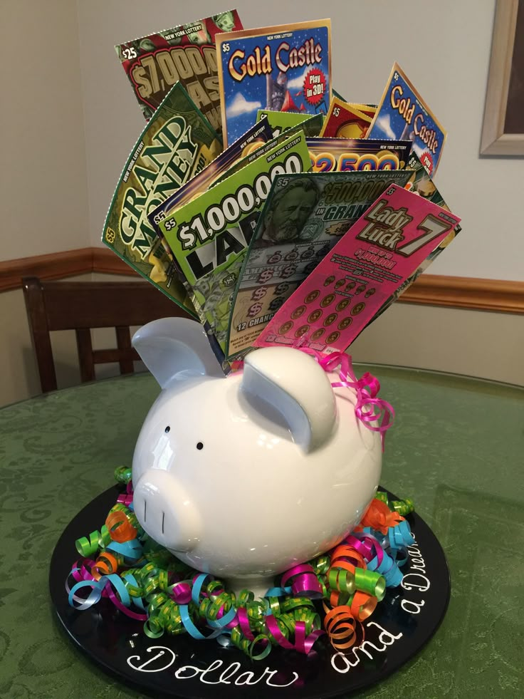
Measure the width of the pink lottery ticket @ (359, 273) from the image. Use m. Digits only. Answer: 0.058
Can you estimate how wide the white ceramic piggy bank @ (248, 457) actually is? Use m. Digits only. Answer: 0.184
